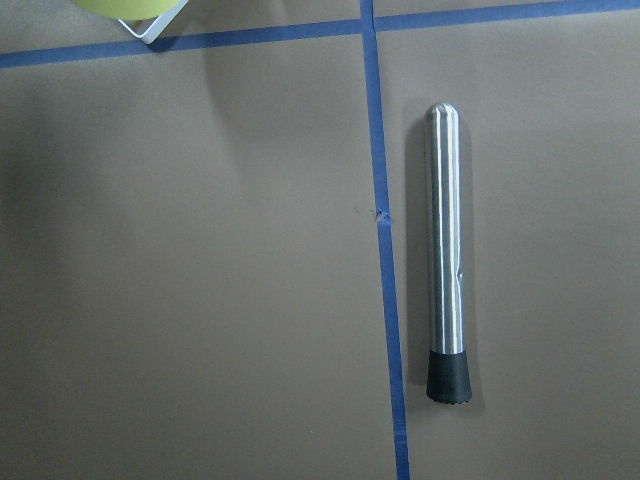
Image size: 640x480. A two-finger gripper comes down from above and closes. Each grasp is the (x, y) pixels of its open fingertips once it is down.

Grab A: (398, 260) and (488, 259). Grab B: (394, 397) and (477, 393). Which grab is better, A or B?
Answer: A

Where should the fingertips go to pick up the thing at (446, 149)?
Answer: [[412, 253], [474, 252]]

